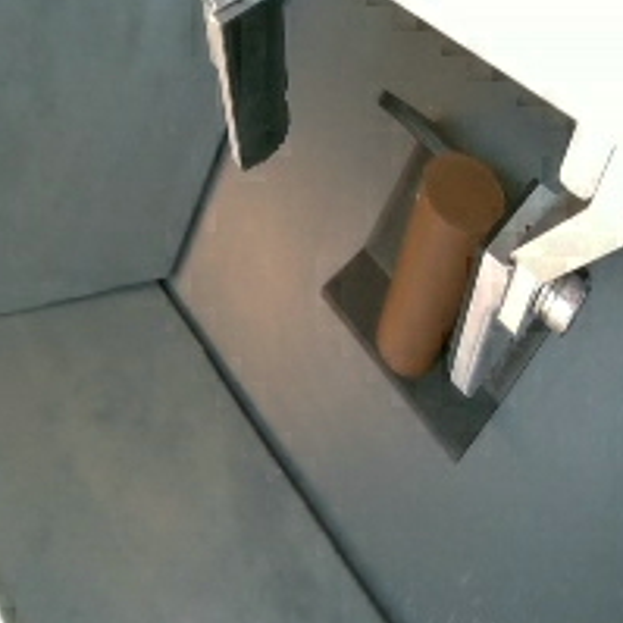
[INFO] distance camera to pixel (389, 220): 32.9 cm
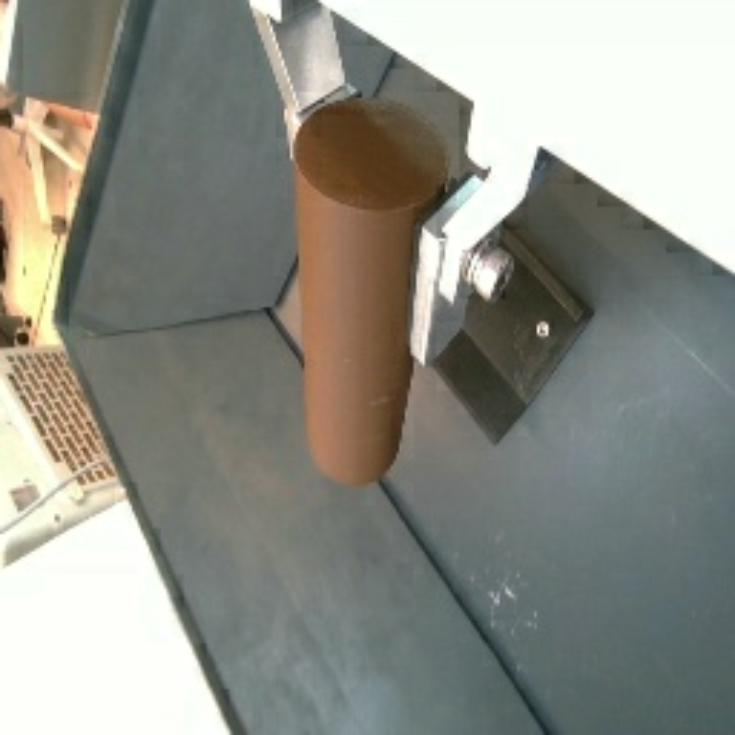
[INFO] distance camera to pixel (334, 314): 12.6 cm
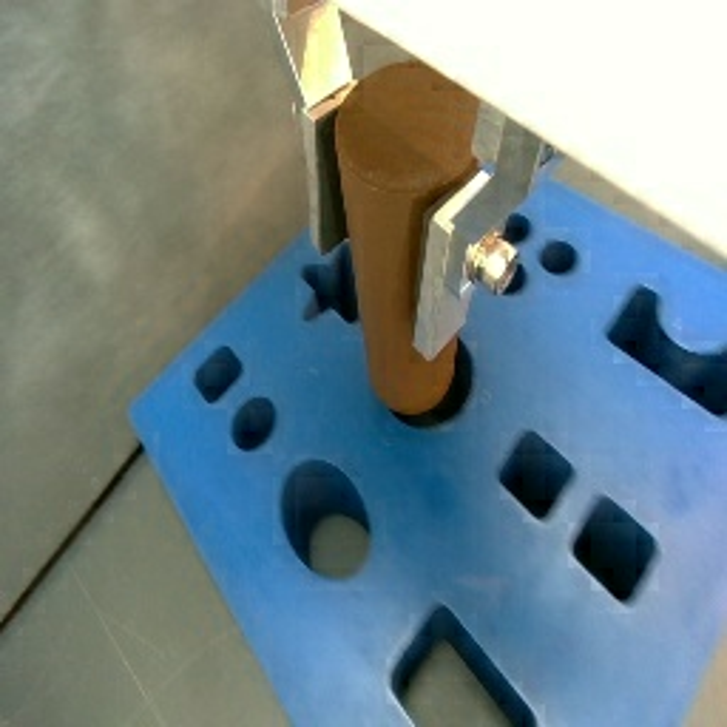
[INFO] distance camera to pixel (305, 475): 20.2 cm
